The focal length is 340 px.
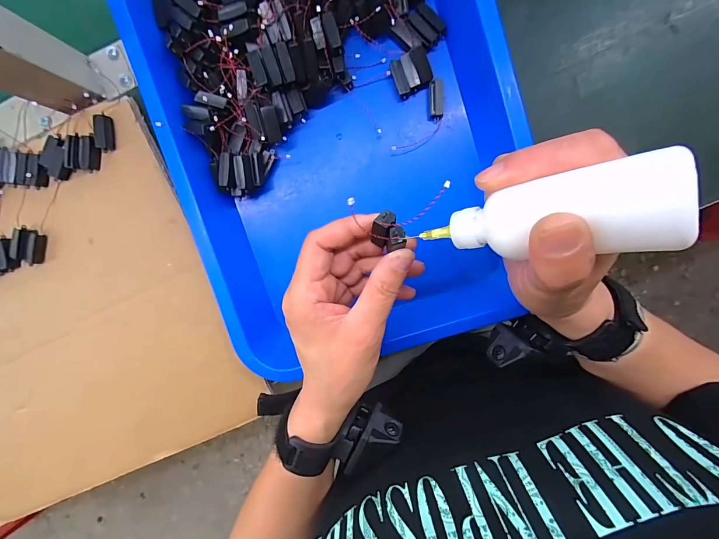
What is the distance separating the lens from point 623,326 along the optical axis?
219 mm

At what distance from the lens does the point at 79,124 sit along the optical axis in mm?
301

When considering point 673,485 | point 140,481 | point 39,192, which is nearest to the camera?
point 673,485

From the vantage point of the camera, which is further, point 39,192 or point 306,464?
point 39,192

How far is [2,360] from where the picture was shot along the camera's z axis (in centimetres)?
33.1

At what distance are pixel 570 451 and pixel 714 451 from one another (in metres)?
0.077

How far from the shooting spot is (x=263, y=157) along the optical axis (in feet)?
0.979

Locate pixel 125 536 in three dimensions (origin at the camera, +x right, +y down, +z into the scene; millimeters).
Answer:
(-785, 897, 1154)

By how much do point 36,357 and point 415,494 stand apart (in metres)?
0.366

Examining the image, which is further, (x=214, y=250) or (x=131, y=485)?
(x=131, y=485)

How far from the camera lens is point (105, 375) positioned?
331 mm

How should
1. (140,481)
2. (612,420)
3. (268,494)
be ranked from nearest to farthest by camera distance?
(612,420) < (268,494) < (140,481)

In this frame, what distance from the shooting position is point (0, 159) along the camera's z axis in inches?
12.01

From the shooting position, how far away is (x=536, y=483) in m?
0.215

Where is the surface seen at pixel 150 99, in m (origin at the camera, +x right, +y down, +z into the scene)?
(-0.163, -0.133, 0.268)

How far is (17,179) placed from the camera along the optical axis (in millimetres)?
303

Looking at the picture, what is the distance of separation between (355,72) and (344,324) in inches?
8.59

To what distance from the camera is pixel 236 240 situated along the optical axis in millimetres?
305

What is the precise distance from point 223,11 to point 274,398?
301mm

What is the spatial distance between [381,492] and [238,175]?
26.5 cm

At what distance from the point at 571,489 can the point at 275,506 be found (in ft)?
0.711

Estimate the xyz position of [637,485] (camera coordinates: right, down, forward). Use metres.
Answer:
(0.156, 0.121, 0.193)
